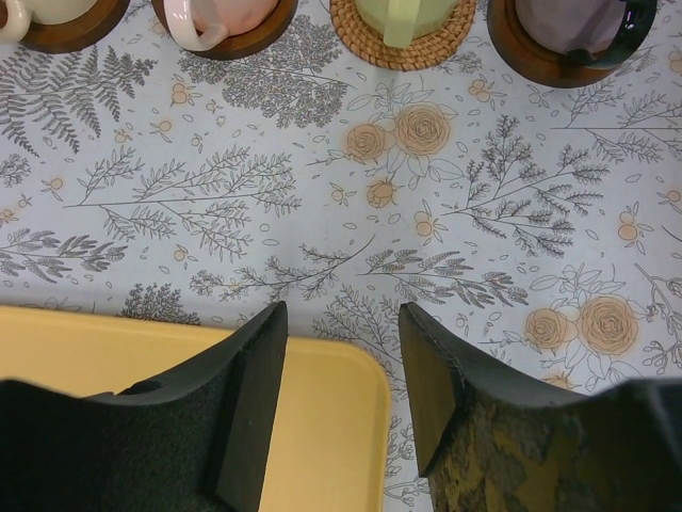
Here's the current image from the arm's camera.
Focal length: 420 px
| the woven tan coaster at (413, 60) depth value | 30 centimeters. |
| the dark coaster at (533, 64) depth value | 29 centimeters. |
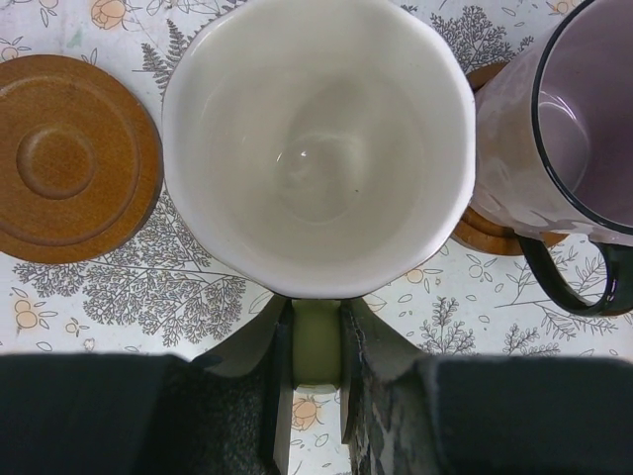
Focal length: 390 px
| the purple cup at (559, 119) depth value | 22 centimeters. |
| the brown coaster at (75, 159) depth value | 21 centimeters. |
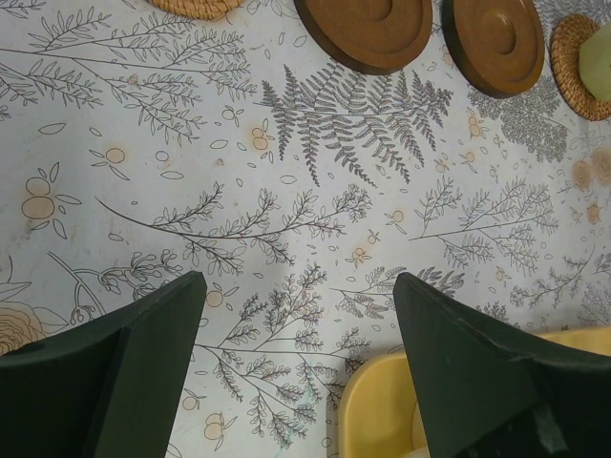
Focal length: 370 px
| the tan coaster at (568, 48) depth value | 35 centimeters. |
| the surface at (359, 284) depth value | 24 centimeters. |
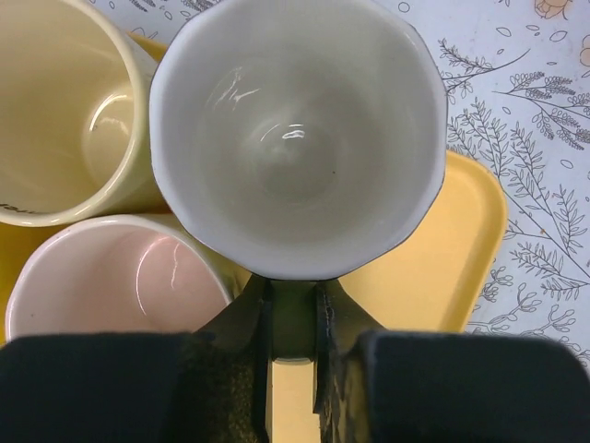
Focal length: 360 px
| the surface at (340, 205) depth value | 12 centimeters. |
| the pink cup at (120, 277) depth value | 19 centimeters. |
